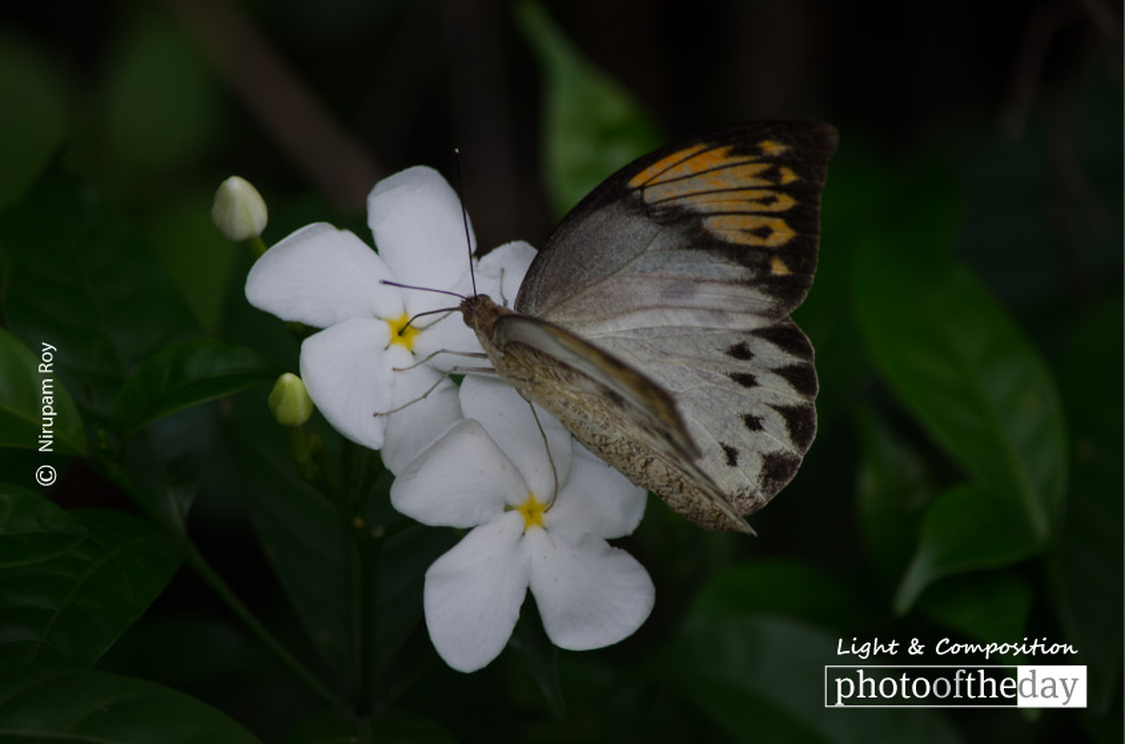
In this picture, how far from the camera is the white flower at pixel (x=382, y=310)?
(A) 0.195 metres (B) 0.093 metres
A
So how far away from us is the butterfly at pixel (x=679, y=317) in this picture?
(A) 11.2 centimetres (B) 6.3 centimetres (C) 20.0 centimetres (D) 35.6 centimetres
C
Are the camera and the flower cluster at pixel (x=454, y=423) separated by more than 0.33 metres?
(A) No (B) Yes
A
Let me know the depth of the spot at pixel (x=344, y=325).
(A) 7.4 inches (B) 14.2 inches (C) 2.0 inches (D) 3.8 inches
A
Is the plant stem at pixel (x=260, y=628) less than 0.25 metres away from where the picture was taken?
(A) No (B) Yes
B
